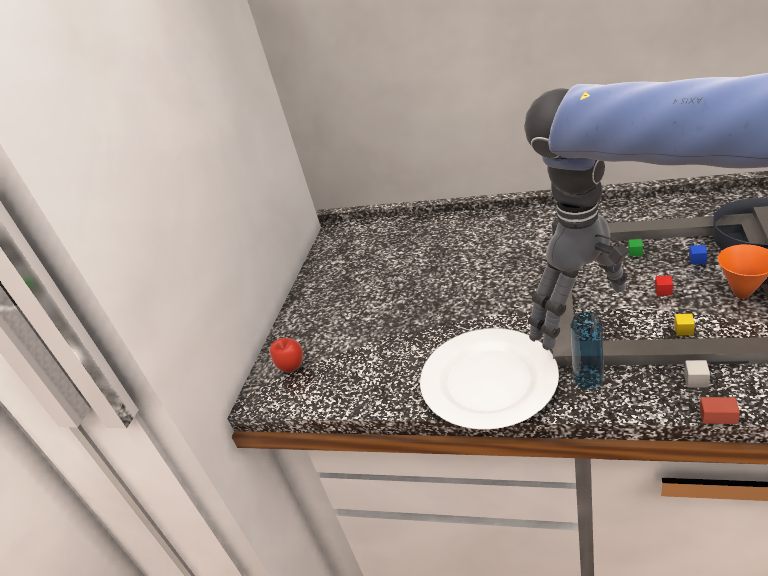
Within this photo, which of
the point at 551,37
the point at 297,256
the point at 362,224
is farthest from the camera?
the point at 551,37

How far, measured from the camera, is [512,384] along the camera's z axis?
1.177 metres

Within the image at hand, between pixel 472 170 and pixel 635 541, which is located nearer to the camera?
pixel 635 541

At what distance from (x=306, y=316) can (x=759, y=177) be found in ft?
3.686

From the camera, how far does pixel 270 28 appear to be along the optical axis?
2062mm

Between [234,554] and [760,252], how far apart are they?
1251mm

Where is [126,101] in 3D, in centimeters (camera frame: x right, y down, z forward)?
(-41.9, -30.3, 102.4)

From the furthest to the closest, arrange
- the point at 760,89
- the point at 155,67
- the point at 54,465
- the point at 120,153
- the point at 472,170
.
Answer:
the point at 472,170 → the point at 54,465 → the point at 155,67 → the point at 120,153 → the point at 760,89

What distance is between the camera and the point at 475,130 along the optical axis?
2.144 metres

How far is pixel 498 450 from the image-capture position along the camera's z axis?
3.755 ft

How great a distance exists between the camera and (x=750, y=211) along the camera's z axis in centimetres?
141.7

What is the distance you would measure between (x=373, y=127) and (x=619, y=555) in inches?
59.99

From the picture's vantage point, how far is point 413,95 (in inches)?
83.05

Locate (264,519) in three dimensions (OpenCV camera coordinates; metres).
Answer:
(-0.267, 0.517, 1.406)

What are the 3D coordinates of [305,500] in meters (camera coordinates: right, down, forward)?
(-0.195, 0.529, 1.567)

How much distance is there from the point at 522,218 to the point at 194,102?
2.777ft

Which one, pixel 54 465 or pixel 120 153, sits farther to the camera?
pixel 54 465

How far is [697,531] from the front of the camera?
4.135 ft

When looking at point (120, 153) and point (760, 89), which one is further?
point (120, 153)

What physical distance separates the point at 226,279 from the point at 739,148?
3.162 feet

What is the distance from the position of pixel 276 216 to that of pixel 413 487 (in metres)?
0.708

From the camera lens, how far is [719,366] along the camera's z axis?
1.113 meters

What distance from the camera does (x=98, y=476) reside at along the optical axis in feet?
4.129
